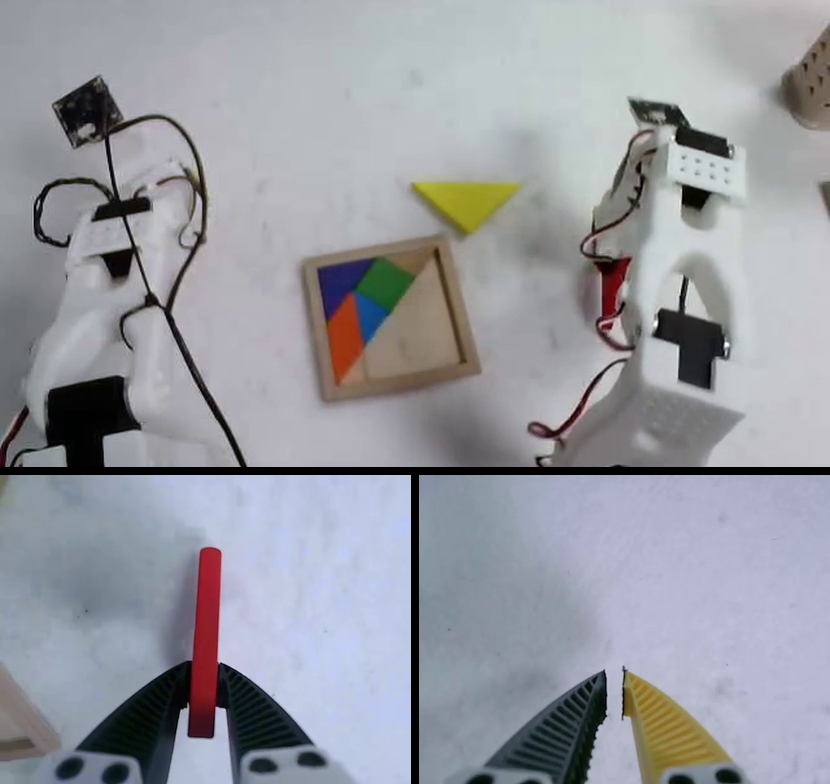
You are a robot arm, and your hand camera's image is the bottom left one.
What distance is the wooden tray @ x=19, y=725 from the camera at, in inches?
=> 7.2
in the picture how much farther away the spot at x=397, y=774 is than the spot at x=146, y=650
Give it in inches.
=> 1.3
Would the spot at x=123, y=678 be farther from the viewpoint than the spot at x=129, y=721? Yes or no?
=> yes
